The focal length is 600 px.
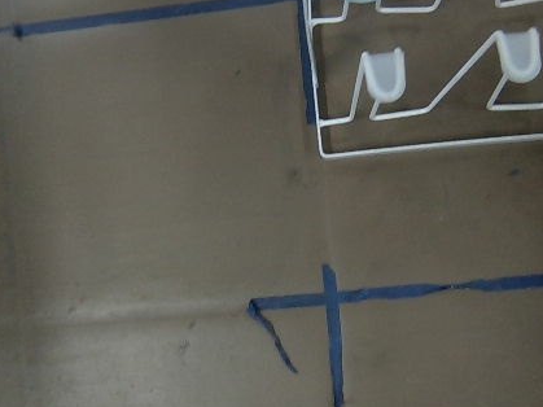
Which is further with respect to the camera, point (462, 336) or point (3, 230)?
point (3, 230)

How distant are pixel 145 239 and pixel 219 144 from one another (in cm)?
9.4

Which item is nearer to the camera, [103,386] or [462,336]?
[462,336]

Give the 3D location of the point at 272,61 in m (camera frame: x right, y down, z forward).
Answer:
(0.001, -0.108, 0.465)

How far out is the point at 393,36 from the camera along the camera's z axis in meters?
0.46

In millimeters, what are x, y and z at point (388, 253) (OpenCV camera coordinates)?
(88, 38, 454)

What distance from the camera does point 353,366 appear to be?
45.5 centimetres

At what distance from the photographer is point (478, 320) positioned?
1.461ft

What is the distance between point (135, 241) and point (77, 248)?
4.7cm

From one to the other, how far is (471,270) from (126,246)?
265mm

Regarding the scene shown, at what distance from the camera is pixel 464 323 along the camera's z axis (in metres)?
0.45

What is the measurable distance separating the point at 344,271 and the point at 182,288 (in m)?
0.13

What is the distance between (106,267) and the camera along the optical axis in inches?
18.76

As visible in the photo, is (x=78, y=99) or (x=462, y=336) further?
(x=78, y=99)

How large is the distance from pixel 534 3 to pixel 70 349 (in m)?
0.44

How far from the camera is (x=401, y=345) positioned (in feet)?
1.48

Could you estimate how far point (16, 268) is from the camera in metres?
0.48

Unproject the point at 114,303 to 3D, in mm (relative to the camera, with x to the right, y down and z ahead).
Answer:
(-124, 79, 475)

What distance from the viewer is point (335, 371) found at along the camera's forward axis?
45.6 centimetres

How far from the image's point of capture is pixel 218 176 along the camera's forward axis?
0.47 meters

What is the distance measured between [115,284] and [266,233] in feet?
0.41
